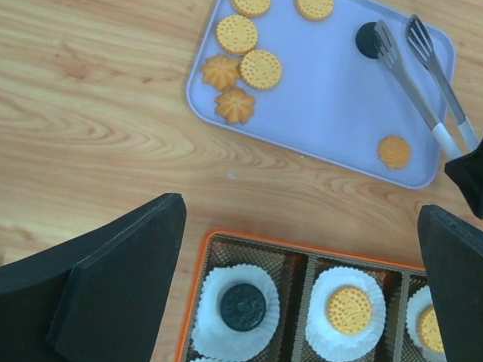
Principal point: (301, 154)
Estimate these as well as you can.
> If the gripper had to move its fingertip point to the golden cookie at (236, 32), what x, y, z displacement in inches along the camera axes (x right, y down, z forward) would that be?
(-2.9, -6.2, 13.3)
